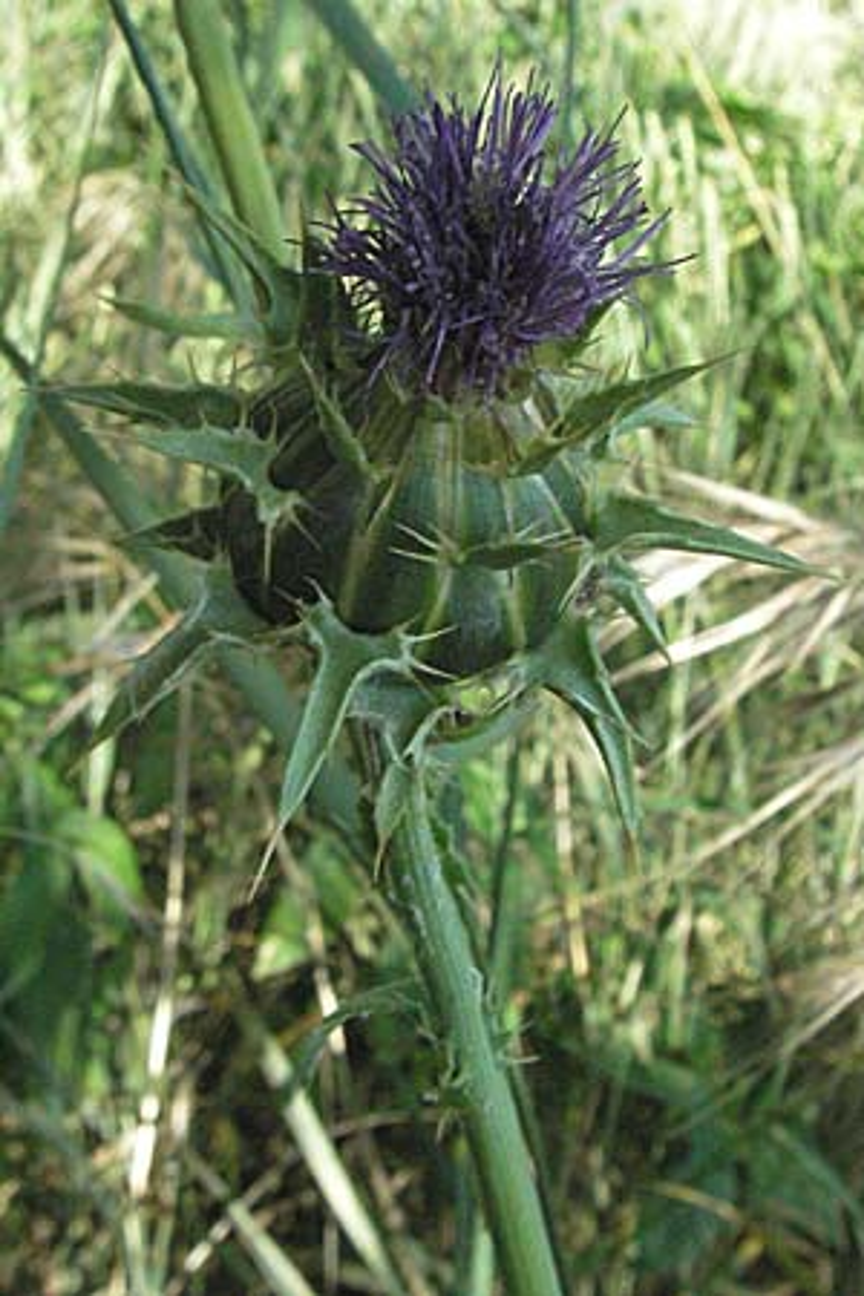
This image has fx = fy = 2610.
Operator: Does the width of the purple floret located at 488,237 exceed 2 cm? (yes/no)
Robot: Yes
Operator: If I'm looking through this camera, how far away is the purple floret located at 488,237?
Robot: I'd estimate 293 mm.
